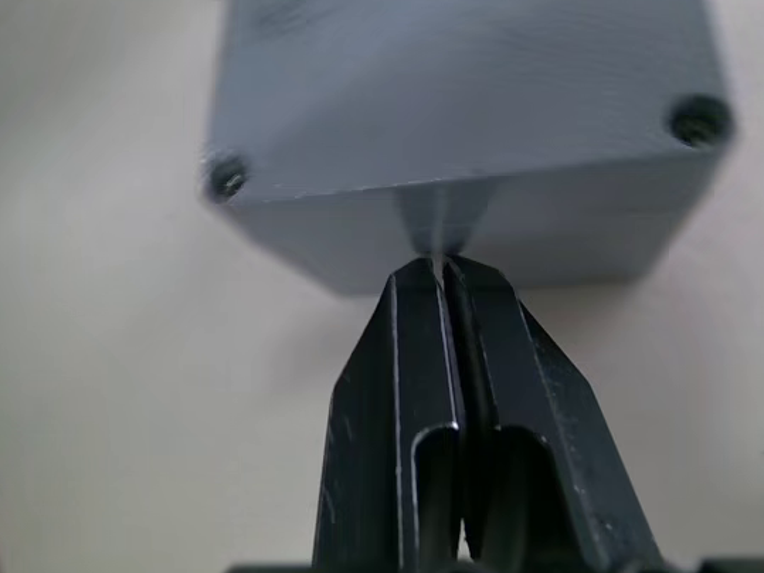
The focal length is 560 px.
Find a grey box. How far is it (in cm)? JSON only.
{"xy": [484, 84], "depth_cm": 7.9}
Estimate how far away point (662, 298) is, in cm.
10.8
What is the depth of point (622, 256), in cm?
9.9
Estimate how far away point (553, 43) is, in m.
0.083
